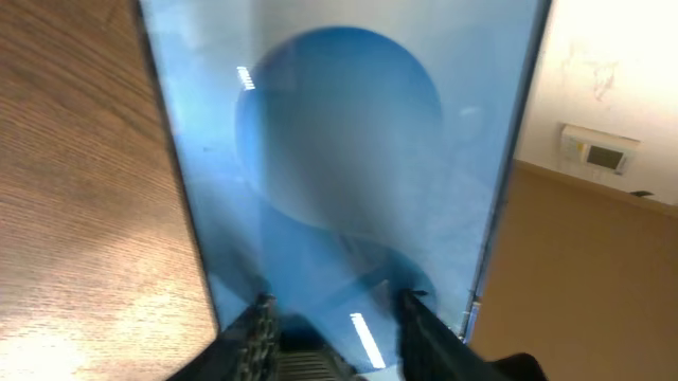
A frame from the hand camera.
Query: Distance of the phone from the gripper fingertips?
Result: 5.6cm.
